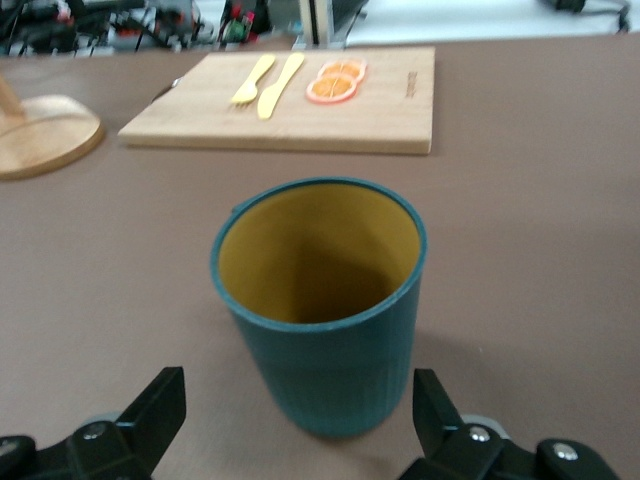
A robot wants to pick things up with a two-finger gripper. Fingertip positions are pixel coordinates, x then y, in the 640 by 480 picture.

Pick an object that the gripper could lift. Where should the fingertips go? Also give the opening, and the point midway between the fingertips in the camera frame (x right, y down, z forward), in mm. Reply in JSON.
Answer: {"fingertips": [[219, 305], [428, 273]], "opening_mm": 90, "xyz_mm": [1, 19, 165]}

